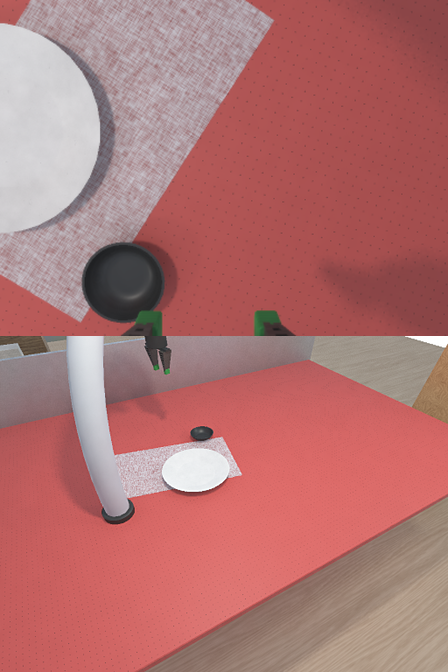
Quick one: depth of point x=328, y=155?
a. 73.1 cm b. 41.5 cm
b
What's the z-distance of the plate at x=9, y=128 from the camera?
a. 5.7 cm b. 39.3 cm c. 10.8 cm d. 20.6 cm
b
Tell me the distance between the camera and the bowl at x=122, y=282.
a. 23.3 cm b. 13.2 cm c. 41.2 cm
c
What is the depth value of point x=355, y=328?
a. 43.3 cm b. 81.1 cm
a
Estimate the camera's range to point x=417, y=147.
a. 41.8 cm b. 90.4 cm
a
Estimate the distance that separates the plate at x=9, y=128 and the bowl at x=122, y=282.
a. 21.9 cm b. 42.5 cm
a
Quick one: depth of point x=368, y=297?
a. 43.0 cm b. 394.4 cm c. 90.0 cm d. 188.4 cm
a
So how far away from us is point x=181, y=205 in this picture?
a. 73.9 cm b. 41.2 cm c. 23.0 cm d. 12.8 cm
b
